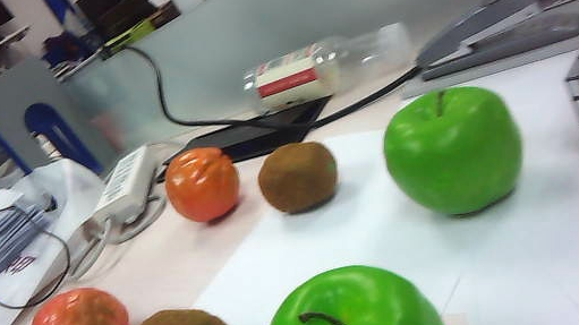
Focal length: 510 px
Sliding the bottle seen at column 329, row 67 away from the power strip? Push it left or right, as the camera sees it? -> right
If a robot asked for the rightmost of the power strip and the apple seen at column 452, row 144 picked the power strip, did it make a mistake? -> yes
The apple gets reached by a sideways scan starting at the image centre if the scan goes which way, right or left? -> right
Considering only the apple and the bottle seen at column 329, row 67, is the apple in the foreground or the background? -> the foreground
